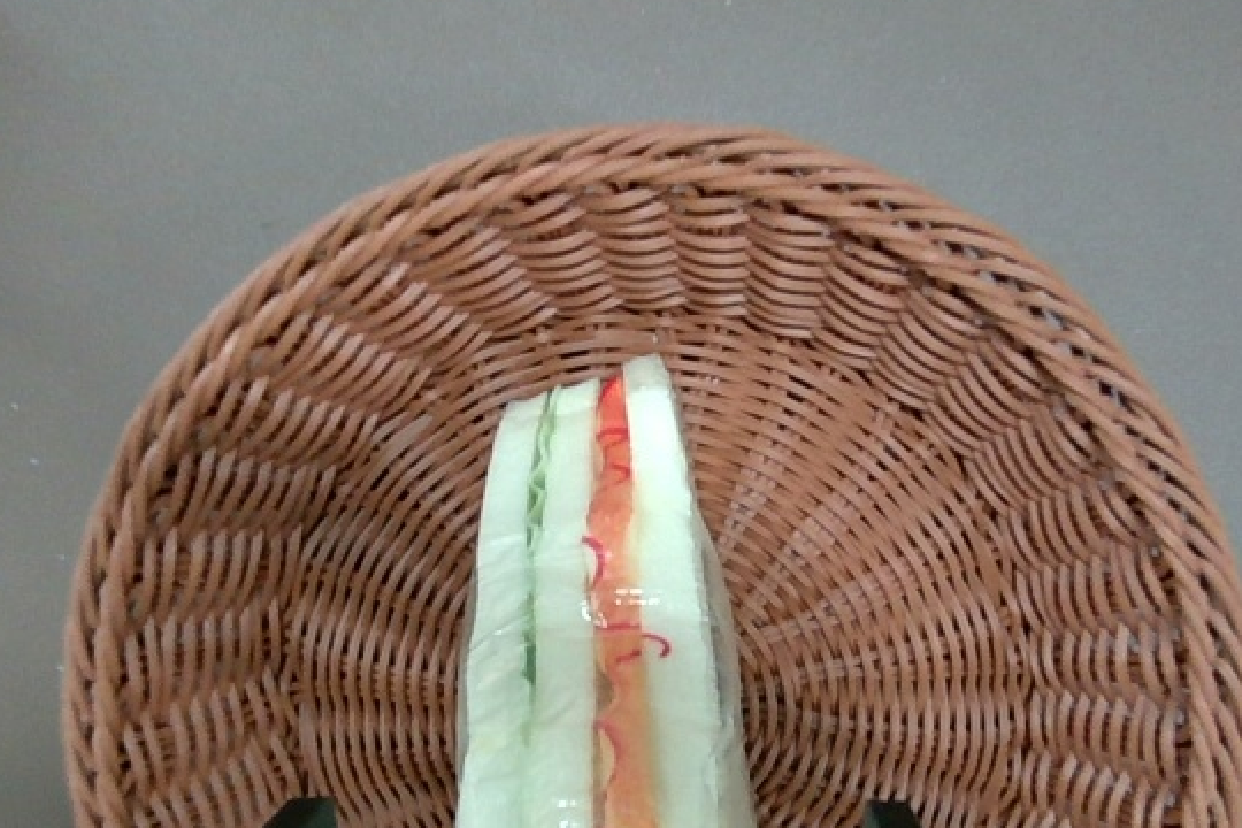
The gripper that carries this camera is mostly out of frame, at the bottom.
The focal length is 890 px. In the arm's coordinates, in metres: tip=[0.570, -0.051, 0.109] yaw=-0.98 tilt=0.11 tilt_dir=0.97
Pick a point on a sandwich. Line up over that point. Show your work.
Sandwich: pixel (599, 725)
Where the gripper would land: (607, 815)
Offset right in the image ≈ -0.001 m
Offset up in the image ≈ 0.016 m
Image right, in the arm's axes = (cos(yaw), sin(yaw)) = (cos(-0.98), sin(-0.98)) = (0.557, -0.830)
Image up, in the arm's axes = (-sin(yaw), cos(yaw)) = (0.830, 0.557)
Move = offset right · image right + offset up · image up = -0.001 · (0.557, -0.830) + 0.016 · (0.830, 0.557) = (0.013, 0.010) m
New position = tip + move = (0.570, -0.051) + (0.013, 0.010) = (0.583, -0.041) m
Length of the move = √(0.013² + 0.010²) = 0.016 m
Lined up before the move (within 0.02 m)? 0.016 < 0.02, so yes
